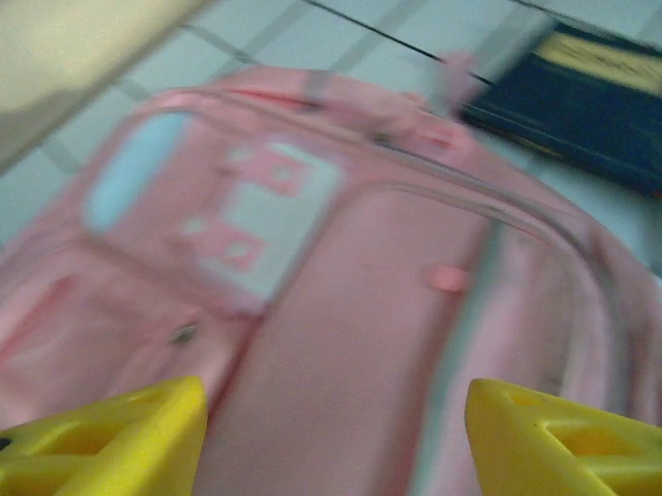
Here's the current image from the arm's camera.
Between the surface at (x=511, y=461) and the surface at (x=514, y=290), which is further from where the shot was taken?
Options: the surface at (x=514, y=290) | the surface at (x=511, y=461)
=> the surface at (x=514, y=290)
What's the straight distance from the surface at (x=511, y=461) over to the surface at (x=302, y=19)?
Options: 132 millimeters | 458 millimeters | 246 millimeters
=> 458 millimeters
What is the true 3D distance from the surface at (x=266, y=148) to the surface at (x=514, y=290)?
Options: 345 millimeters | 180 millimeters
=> 180 millimeters
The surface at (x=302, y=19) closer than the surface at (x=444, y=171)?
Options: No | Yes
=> No
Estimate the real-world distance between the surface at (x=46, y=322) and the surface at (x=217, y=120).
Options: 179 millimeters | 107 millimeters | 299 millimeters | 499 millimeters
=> 179 millimeters
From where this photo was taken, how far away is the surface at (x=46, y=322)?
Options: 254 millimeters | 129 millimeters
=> 254 millimeters
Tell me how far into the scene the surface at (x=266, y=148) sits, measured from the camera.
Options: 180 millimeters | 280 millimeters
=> 280 millimeters
